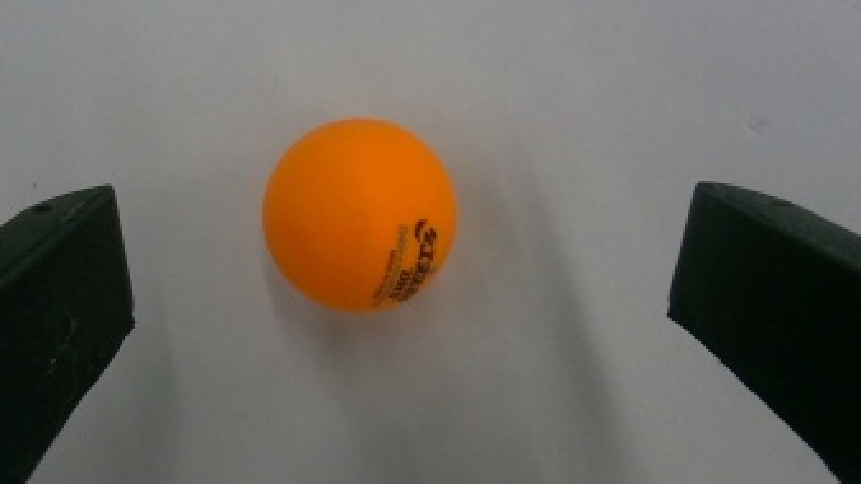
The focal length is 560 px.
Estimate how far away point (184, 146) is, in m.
0.141
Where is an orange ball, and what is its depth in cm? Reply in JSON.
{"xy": [360, 197], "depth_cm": 9.9}
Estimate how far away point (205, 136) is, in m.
0.142
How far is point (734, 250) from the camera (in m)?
0.076
